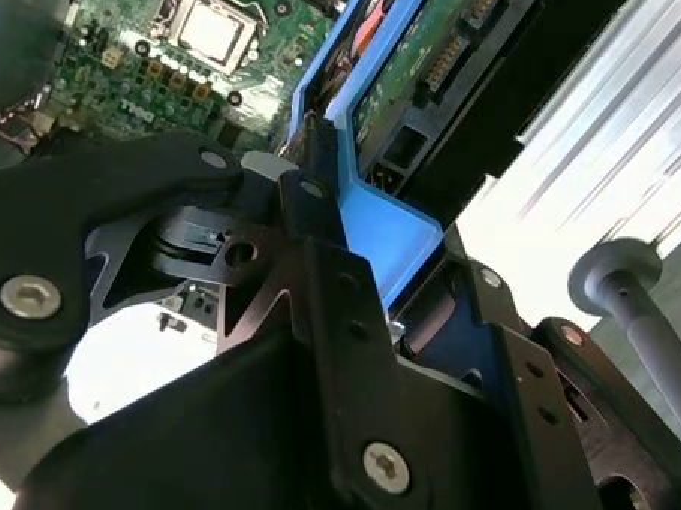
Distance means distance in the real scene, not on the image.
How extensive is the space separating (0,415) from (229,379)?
25mm

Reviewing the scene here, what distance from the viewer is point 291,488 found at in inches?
2.56

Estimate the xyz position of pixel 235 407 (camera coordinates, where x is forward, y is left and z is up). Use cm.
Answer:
(7.0, 1.2, -1.8)

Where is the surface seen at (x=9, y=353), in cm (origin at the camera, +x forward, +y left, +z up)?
(6.1, 3.4, -1.0)

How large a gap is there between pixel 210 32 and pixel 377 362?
0.377m

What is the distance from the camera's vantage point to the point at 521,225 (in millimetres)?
513

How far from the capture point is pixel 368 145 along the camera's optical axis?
5.70 inches

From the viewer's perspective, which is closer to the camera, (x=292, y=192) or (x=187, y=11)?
(x=292, y=192)

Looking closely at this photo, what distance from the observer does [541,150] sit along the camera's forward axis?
1.558 feet

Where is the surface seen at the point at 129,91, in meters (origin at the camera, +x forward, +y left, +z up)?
(0.431, 0.158, 0.122)

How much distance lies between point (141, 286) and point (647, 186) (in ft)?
1.607

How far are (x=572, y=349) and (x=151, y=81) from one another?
0.391 metres

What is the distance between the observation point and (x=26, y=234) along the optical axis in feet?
0.239

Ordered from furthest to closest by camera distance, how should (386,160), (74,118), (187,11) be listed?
(74,118)
(187,11)
(386,160)

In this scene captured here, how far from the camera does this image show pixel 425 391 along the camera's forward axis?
3.45 inches

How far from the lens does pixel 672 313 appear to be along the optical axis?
1.622 metres

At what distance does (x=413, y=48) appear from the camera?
140mm

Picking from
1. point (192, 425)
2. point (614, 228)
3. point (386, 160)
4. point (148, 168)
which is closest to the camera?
point (192, 425)

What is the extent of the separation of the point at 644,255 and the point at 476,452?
19.92 inches

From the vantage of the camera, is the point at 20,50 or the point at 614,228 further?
the point at 614,228

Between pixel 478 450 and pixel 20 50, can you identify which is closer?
pixel 478 450

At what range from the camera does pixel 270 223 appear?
0.110 meters

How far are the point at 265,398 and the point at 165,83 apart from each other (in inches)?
15.80
